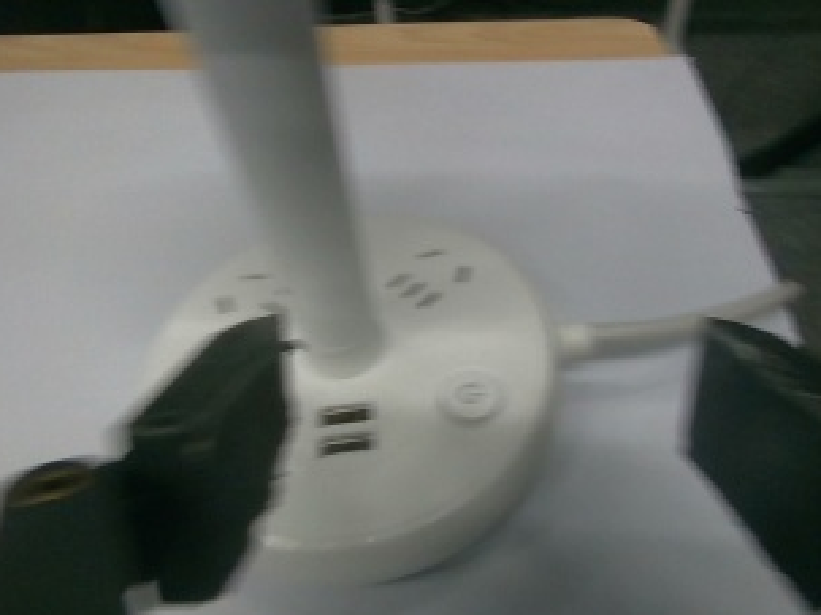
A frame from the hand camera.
- Ignore everything else; how wide is the round button?
[1] 31 mm [2] 16 mm
- [2]
